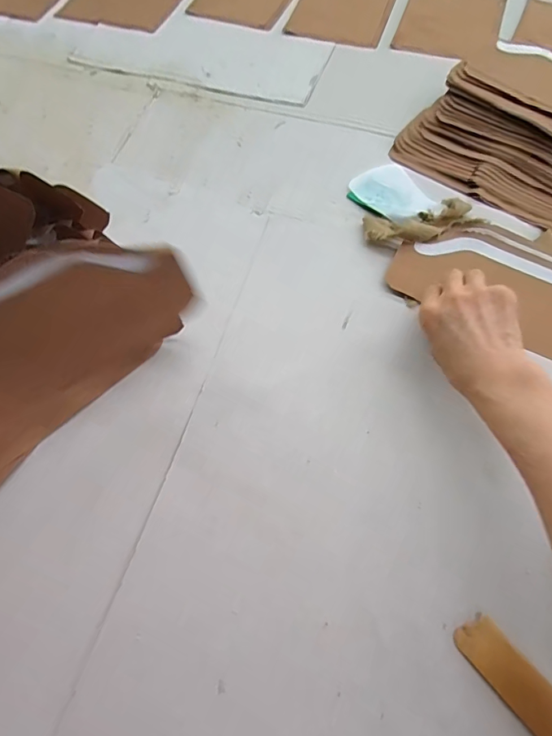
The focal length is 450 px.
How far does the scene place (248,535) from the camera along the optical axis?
13.66 inches

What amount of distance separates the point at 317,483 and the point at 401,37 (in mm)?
691

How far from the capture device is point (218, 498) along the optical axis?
1.180 ft

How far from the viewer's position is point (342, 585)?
32.7 cm

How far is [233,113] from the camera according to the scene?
1.980 feet

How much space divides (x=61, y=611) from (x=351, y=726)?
217mm

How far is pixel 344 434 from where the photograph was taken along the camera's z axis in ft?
1.252

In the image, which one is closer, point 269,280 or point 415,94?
point 269,280

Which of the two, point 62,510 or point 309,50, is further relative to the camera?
point 309,50

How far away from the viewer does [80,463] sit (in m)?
0.373

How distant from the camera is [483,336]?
34.4 centimetres

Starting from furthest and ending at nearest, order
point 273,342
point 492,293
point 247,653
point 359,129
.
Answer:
point 359,129
point 273,342
point 492,293
point 247,653

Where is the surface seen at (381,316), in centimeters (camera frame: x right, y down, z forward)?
(10.3, -5.0, 43.8)

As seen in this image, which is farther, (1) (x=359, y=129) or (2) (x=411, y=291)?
(1) (x=359, y=129)

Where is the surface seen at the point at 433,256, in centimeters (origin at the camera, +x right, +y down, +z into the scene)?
(16.4, -11.5, 46.4)

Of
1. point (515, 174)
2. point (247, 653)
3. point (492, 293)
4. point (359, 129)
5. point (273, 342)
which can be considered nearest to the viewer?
point (247, 653)

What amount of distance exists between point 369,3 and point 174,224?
0.551 meters

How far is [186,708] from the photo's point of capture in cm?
29.5

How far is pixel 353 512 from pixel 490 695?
14.2 cm

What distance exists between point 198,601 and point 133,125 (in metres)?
0.572

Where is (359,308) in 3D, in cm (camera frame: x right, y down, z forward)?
(8.3, -5.9, 44.3)

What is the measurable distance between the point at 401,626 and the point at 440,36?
0.792m

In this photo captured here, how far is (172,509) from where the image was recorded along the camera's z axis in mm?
356
